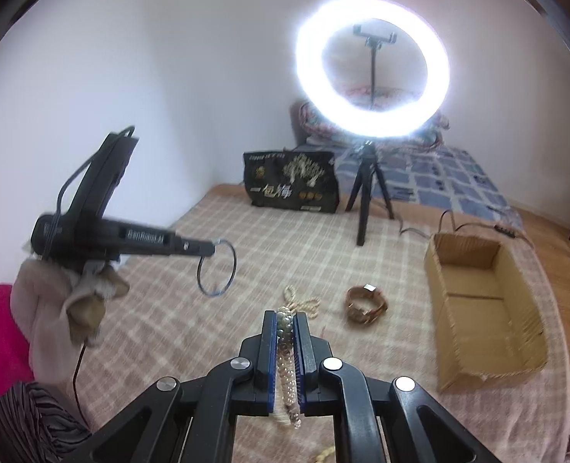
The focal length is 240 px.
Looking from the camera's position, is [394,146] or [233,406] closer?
[233,406]

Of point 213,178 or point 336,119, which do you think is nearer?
point 336,119

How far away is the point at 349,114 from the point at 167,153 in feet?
1.536

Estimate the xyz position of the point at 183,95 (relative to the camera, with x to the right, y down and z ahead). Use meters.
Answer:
(-0.286, -0.402, 0.559)

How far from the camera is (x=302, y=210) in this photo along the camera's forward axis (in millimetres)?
586

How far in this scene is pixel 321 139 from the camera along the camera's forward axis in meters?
1.172

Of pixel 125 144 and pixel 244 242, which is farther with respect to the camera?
pixel 244 242

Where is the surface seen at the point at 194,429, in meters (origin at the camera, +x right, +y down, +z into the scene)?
(-0.024, 0.051, 0.043)

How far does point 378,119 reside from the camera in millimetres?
365

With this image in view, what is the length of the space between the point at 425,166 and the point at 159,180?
3.237ft

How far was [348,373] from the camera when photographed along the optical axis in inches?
2.75

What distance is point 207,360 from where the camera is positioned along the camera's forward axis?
278mm

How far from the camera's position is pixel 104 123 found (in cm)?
37.6

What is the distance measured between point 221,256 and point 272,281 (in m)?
0.133

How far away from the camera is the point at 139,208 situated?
1.706 feet

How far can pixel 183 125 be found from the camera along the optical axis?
59.2cm

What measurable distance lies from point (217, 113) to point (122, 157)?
651mm

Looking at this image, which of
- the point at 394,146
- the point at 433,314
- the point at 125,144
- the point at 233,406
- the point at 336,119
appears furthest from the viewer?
the point at 394,146

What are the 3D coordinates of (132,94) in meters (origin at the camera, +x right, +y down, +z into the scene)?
(-0.362, -0.346, 0.416)

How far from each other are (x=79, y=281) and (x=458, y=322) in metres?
0.451

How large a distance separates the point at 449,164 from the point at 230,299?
111.9cm

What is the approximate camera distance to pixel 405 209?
1.792 feet

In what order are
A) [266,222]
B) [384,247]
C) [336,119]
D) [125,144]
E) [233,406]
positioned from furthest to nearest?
[266,222] → [384,247] → [336,119] → [125,144] → [233,406]
